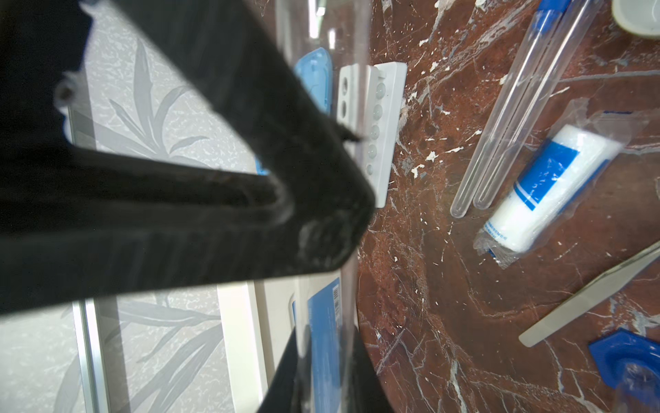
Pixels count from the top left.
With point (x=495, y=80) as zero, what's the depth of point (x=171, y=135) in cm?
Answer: 37.7 cm
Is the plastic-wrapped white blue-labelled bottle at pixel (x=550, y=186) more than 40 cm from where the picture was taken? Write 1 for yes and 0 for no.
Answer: 0
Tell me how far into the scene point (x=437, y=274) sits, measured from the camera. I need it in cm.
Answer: 25.4 cm
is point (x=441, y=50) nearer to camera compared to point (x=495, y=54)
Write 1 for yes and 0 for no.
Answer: 0
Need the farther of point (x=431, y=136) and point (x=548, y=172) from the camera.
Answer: point (x=431, y=136)
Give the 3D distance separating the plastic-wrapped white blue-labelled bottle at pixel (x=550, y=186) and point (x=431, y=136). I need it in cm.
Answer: 11.4 cm
